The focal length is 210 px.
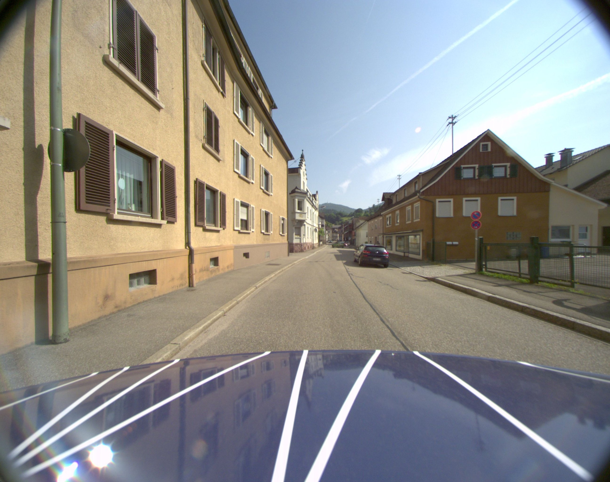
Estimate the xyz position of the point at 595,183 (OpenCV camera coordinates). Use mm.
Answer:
(29033, -5937, 21455)

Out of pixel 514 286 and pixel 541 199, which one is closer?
pixel 514 286

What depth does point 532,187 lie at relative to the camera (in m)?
15.6

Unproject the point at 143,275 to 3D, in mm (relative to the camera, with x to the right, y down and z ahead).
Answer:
(-3565, 697, 4687)

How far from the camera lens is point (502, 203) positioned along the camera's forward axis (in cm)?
1585

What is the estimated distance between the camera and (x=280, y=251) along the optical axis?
18254mm

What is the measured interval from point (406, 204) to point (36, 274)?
2223 centimetres

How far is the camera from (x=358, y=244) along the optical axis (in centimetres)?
5889

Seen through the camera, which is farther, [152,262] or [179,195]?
[179,195]

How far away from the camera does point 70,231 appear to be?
132 inches

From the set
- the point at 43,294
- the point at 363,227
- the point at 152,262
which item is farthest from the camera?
the point at 363,227

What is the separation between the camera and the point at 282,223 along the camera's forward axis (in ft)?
64.6

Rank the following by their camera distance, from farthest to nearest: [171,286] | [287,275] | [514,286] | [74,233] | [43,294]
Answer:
1. [287,275]
2. [514,286]
3. [171,286]
4. [74,233]
5. [43,294]

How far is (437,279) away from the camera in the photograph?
953 centimetres

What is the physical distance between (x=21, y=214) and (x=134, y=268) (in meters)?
1.88

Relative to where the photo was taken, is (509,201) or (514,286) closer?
(514,286)

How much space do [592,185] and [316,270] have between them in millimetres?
30509

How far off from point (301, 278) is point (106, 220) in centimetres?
720

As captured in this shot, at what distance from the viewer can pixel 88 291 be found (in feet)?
11.5

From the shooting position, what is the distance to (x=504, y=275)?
31.8 ft

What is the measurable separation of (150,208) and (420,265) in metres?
15.3

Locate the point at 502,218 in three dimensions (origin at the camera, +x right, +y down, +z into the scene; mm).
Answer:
(14495, -1877, 15822)

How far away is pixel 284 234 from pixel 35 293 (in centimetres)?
1720
